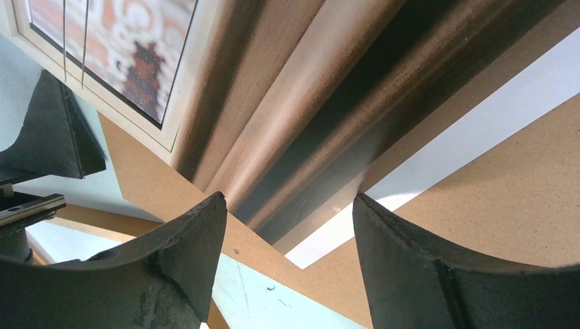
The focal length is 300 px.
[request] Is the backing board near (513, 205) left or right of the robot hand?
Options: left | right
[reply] right
